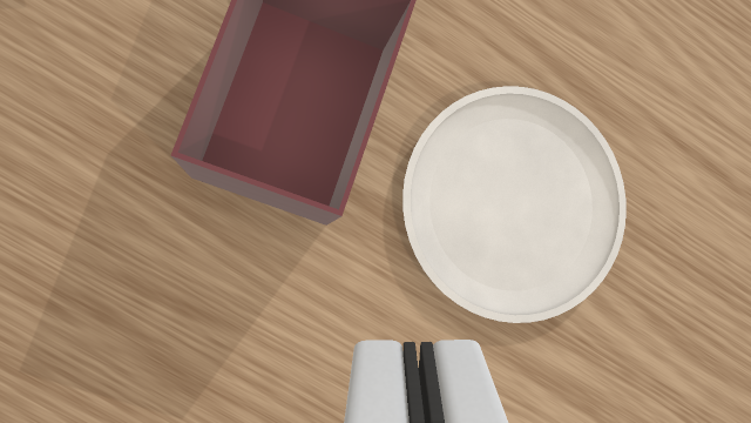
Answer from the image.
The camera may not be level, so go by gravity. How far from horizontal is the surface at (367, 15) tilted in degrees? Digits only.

90

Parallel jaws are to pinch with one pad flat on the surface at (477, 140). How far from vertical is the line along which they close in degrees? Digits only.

0

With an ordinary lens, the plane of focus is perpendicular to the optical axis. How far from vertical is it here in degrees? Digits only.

79

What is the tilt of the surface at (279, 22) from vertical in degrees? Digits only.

90

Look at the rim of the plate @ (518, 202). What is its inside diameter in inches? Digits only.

6

